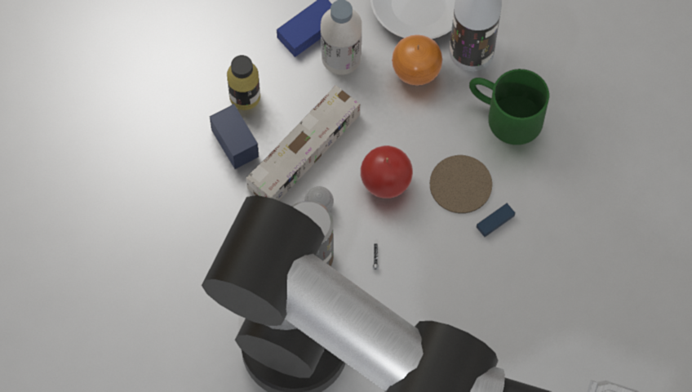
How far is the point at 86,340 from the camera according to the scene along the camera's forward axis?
2.525 metres

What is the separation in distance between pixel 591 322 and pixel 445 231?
23.3 centimetres

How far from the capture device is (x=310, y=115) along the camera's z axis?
261.7cm

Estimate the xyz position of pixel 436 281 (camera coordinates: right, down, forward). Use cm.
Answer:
(12.3, 11.5, 256.0)

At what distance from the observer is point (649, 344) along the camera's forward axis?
8.286 feet

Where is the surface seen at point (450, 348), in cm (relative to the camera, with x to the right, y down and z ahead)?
(12.1, 17.7, 221.3)

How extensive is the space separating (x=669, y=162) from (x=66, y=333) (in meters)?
0.858

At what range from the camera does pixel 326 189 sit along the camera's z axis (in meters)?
2.577

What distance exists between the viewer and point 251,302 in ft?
7.321

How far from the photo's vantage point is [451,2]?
272.0 cm

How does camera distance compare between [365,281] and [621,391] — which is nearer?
[621,391]

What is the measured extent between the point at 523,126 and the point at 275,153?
0.340m

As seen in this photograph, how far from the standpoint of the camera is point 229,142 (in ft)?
8.502

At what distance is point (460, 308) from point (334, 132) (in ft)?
0.981

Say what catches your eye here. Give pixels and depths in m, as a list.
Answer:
- bottle (341, 38): 2.591 m

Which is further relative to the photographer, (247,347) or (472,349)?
(247,347)

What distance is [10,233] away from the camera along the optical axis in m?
2.585

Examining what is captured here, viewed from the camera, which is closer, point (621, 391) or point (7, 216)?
point (621, 391)
